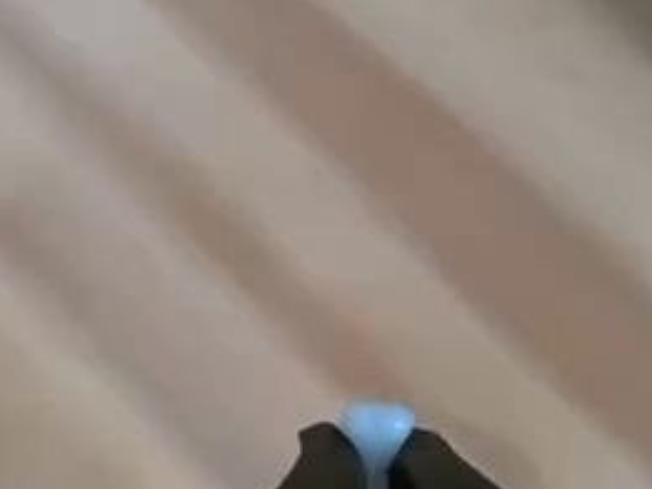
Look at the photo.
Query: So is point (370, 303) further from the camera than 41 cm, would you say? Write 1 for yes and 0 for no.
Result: 0
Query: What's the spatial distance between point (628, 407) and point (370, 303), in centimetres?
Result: 7.1 cm
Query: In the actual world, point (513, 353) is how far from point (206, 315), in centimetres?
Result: 8.4 cm
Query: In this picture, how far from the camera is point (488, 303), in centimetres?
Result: 21.1 cm
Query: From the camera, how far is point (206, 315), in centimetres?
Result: 22.4 cm
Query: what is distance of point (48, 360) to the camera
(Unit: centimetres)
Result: 23.2 cm
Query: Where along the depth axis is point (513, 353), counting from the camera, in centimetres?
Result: 20.9 cm
